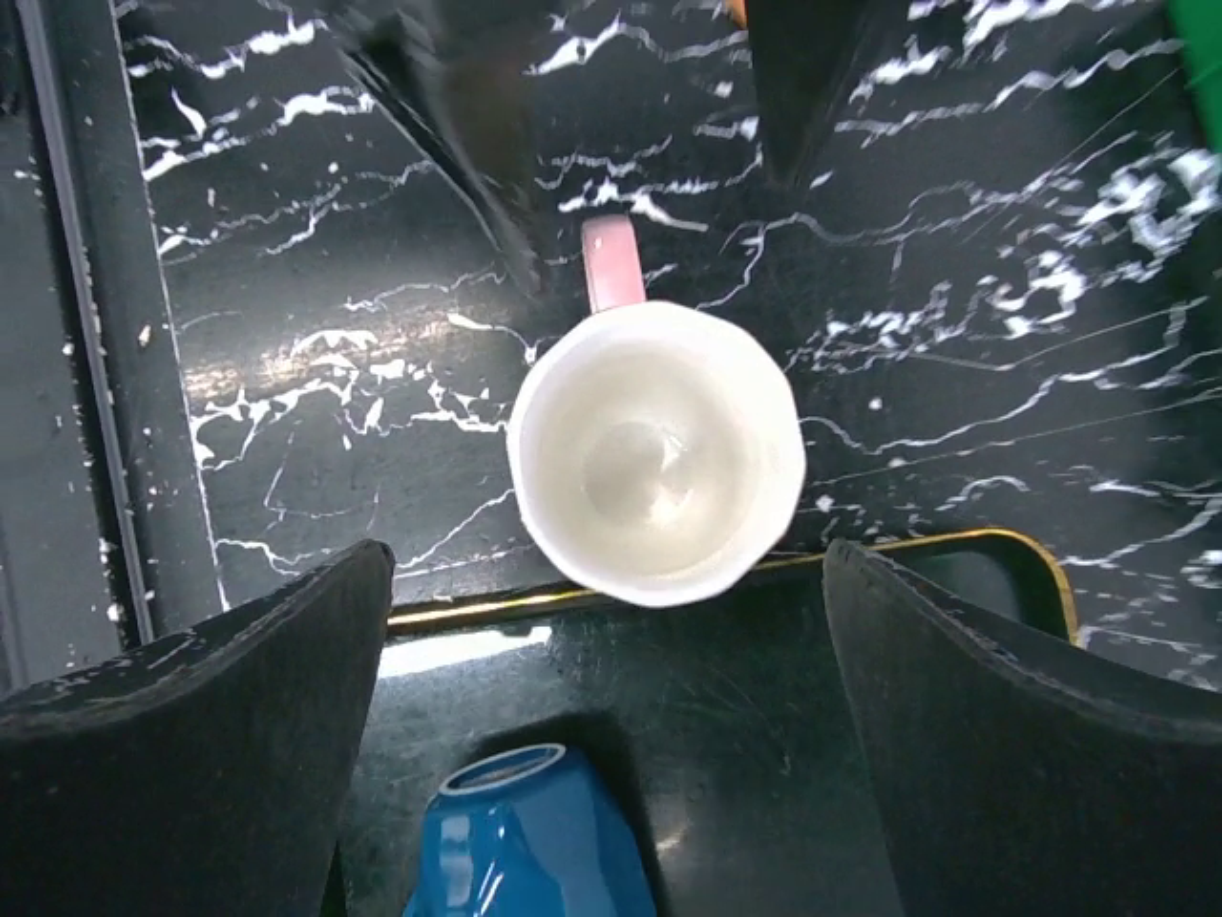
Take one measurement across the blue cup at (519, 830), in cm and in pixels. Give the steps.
True span ≈ 7.0 cm
Edge pixels: (422, 830), (629, 830)
Span in pixels = 629 − 422 = 207 px
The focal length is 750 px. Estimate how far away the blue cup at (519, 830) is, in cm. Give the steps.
Depth = focal length × true span ÷ span in pixels = 750 × 7.0 ÷ 207 = 25.4 cm
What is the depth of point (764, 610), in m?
0.313
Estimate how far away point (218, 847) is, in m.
0.083
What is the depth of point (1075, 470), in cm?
32.4
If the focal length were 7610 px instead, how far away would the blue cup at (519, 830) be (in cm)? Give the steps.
Depth = focal length × true span ÷ span in pixels = 7610 × 7.0 ÷ 207 = 257.3 cm
